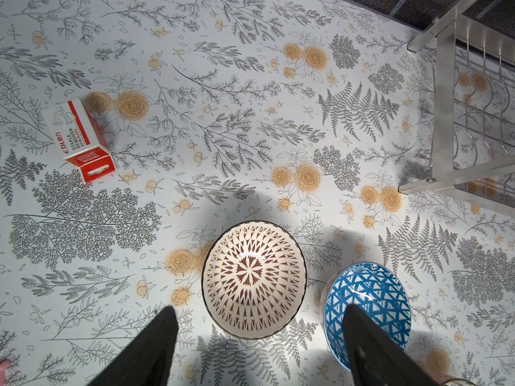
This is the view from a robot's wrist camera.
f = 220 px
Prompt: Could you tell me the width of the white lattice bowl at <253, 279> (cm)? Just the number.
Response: 11

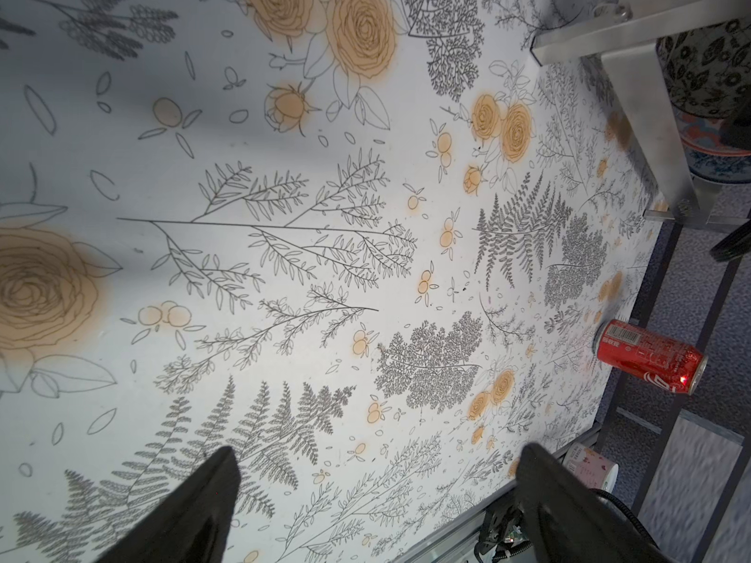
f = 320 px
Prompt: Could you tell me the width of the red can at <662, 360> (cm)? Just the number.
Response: 6

